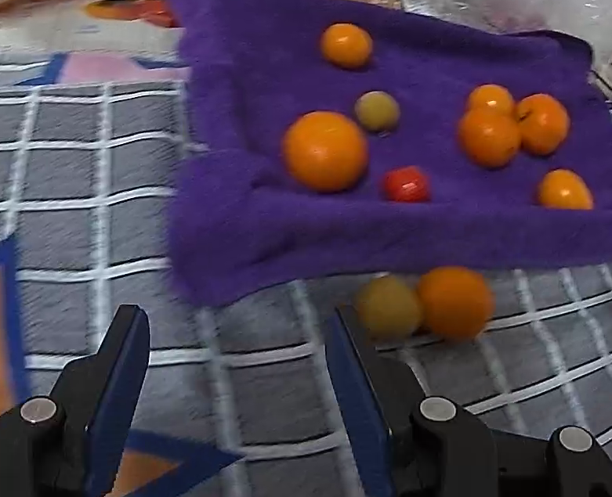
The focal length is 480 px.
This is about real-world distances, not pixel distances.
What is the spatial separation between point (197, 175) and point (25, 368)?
96mm

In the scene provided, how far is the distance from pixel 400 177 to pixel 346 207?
0.173 feet

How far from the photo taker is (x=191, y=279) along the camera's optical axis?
0.178 m

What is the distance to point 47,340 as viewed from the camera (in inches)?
6.11

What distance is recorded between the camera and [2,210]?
18.2 cm

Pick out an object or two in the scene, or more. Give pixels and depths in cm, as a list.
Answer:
- small red fruit (406, 185): 22.9 cm
- greenish fruit (376, 109): 26.8 cm
- purple towel (245, 214): 17.4 cm
- yellowish fruit (387, 305): 18.8 cm

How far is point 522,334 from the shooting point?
22.2cm

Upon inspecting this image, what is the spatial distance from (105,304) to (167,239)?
0.035 m

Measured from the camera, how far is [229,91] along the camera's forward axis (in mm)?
214

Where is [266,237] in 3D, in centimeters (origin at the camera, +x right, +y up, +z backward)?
(-1.5, 0.4, -18.2)

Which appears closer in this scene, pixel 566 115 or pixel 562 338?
pixel 562 338

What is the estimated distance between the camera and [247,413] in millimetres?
162

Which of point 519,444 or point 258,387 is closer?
point 519,444

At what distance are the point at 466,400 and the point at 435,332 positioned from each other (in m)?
0.033

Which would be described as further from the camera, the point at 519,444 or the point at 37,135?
the point at 37,135

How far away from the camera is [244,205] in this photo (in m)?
0.174

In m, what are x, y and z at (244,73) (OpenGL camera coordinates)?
(-0.033, 0.098, -0.256)

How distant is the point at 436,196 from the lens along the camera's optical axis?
0.259 metres
